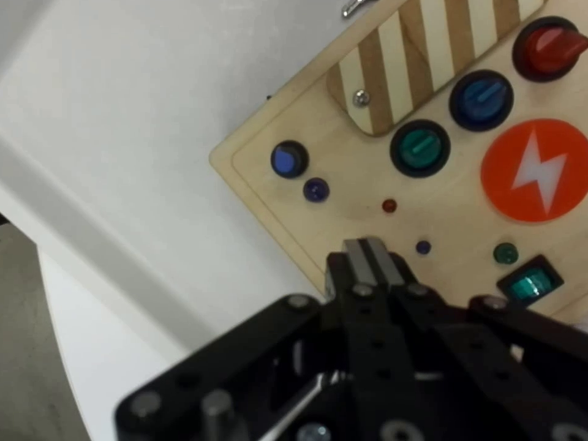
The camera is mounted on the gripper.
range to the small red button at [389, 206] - 17.6 cm
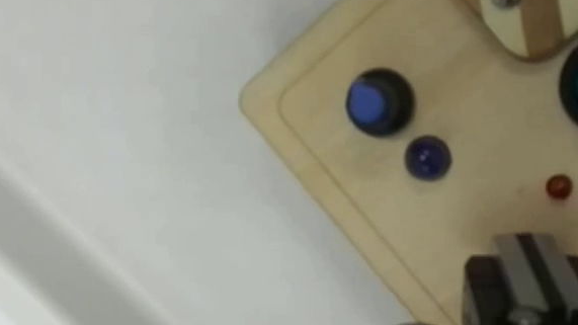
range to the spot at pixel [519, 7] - 15.0 cm
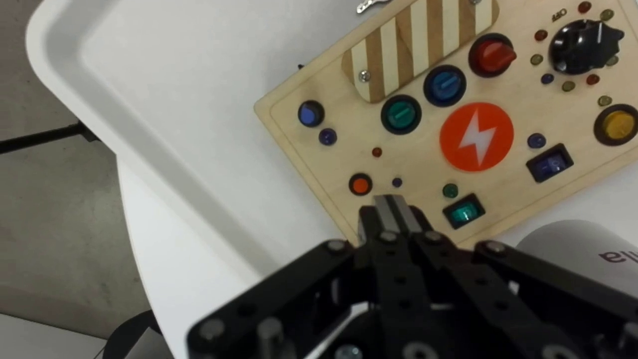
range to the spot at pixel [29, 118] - 105.7 cm
